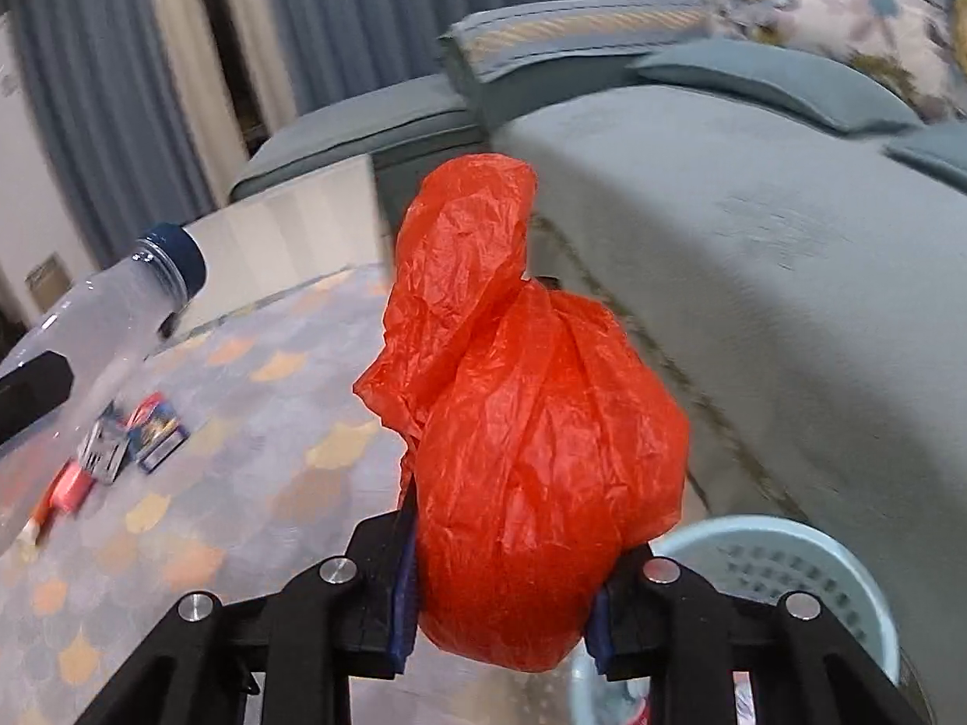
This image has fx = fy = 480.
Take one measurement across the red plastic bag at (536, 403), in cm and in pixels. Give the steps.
Actual size ≈ 5.9 cm
Edge pixels: (405, 441), (650, 372)
Size in the image = √((650 − 405)² + (441 − 372)²) = 255 px
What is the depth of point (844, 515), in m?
0.33
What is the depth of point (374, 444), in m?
0.32
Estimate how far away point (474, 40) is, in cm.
90.2
